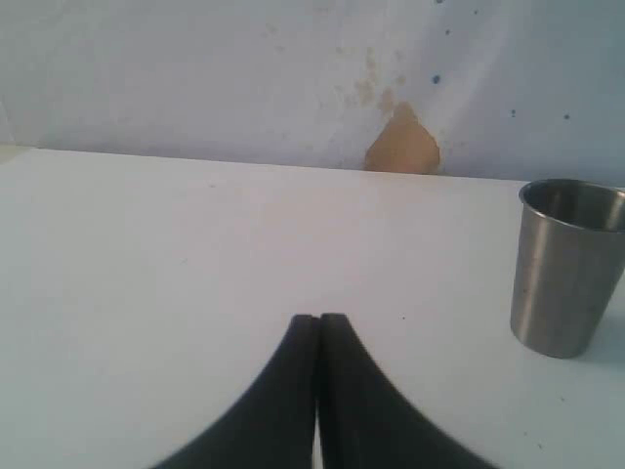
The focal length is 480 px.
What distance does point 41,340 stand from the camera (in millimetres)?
366

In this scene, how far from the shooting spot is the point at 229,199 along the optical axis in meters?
0.606

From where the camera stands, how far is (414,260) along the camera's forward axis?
1.604 ft

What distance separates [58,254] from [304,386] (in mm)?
465

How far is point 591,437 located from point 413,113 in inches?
18.86

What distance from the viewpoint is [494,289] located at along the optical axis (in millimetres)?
446

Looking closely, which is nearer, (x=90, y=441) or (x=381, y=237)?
(x=90, y=441)

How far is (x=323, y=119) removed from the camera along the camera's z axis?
0.704 meters

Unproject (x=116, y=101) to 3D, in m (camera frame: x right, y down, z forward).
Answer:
(-0.290, -0.167, 0.723)

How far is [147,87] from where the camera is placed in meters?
0.708

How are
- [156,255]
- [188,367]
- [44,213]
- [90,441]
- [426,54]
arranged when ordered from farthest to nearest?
[426,54], [44,213], [156,255], [188,367], [90,441]

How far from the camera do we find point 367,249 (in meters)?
0.504

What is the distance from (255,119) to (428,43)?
26.4cm

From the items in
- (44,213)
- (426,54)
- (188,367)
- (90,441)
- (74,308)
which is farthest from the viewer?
(426,54)

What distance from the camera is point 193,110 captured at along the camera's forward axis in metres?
0.719

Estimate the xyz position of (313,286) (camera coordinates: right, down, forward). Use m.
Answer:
(0.003, 0.067, 0.439)

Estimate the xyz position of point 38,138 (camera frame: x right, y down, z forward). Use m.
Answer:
(-0.431, -0.118, 0.768)

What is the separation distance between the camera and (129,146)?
0.757 meters

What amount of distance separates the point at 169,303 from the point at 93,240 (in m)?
0.150

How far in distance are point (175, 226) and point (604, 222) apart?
41.1cm

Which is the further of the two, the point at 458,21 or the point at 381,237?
the point at 458,21

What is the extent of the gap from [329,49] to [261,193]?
21.9cm

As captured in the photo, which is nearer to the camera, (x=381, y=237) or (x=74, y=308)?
(x=74, y=308)
